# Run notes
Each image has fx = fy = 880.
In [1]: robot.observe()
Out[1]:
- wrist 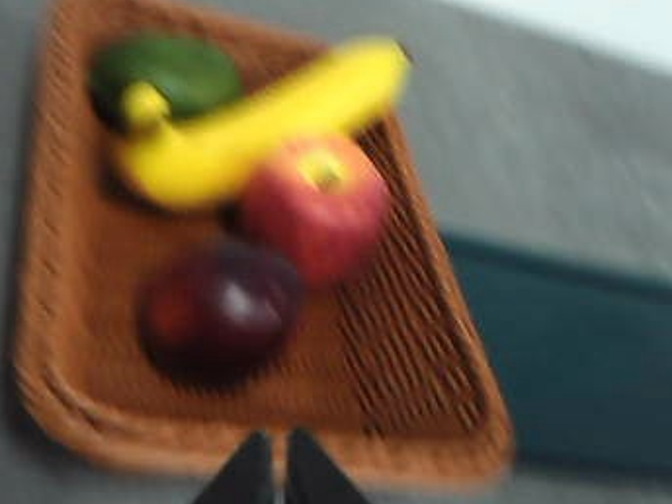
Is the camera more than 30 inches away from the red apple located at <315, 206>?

No

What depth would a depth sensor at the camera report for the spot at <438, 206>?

22.4 inches

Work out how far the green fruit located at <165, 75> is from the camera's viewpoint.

17.3 inches

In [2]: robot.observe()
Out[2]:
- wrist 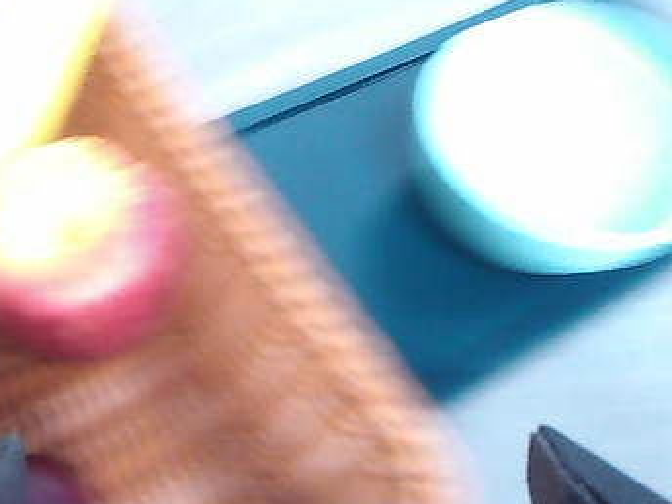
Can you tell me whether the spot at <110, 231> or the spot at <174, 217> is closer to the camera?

The spot at <110, 231>

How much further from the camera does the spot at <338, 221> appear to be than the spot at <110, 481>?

3.3 inches

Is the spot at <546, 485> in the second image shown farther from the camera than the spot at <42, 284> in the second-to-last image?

No

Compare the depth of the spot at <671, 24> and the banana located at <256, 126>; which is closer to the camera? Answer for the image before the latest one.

The banana located at <256, 126>

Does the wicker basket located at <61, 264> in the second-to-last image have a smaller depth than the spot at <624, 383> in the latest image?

Yes

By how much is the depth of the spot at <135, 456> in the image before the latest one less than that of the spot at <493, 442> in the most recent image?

2.5 inches

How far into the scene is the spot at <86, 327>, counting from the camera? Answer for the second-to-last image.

14.4 inches

